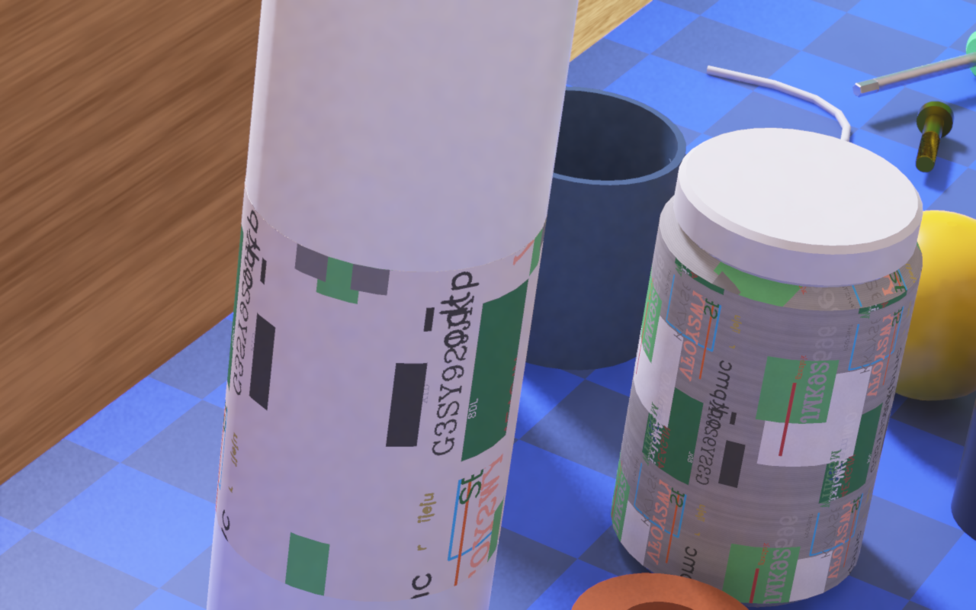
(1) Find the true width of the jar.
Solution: 82 mm
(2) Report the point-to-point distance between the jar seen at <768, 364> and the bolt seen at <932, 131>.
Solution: 357 mm
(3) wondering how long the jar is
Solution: 149 mm
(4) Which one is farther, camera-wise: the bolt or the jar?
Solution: The bolt
